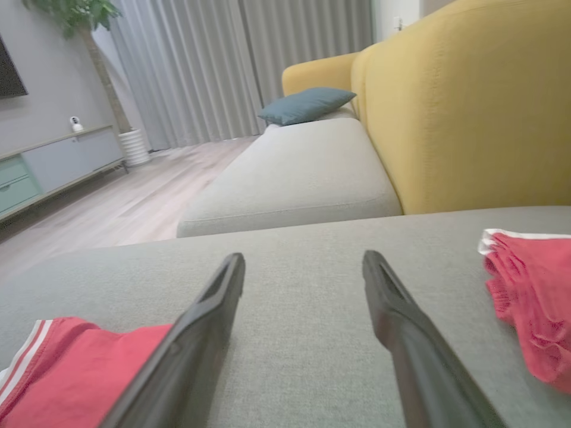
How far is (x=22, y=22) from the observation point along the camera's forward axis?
2579mm

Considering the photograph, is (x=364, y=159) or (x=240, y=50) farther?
(x=240, y=50)

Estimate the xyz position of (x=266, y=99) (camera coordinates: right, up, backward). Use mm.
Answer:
(-223, 1385, -3690)

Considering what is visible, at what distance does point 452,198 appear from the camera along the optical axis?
54.6cm

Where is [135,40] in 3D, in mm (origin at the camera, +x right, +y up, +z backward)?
(-1770, 2053, -3662)

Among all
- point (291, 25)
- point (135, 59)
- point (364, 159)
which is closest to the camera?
point (364, 159)

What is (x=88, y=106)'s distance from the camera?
124.53 inches

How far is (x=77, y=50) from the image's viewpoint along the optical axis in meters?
3.104

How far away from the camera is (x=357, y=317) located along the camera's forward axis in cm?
27.5

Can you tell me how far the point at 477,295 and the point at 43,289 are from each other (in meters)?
0.615

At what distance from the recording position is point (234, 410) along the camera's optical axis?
0.221 metres

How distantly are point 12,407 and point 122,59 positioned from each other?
14.630 ft

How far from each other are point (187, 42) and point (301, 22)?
4.404ft

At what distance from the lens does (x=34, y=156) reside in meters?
2.191

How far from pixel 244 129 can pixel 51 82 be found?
1.957 meters

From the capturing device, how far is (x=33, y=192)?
2143 millimetres

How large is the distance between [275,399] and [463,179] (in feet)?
1.638

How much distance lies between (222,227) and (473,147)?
0.539 m

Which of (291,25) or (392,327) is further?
(291,25)

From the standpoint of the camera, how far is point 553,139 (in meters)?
0.470

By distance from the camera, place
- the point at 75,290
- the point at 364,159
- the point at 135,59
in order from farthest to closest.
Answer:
the point at 135,59, the point at 364,159, the point at 75,290

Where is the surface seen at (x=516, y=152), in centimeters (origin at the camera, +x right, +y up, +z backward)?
(39.8, 10.7, -48.8)

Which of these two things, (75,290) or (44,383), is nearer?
(44,383)
